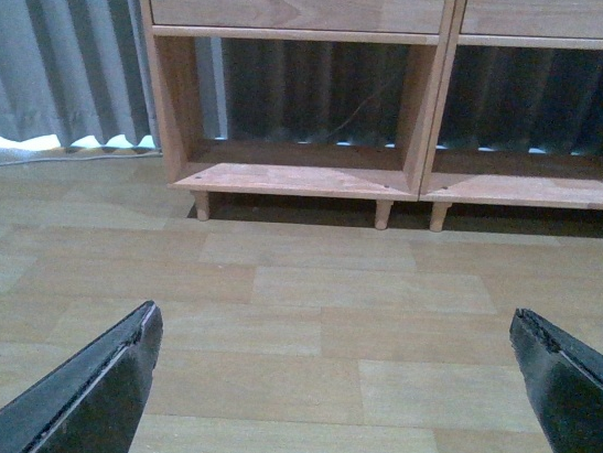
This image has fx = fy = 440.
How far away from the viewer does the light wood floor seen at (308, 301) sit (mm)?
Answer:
903
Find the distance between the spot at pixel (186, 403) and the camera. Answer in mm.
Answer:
691
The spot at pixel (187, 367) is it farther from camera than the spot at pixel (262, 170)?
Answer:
No.
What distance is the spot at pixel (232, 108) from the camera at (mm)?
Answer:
1256
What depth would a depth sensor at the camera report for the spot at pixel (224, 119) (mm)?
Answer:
1275
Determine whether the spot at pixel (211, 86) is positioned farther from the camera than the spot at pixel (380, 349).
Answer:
Yes.
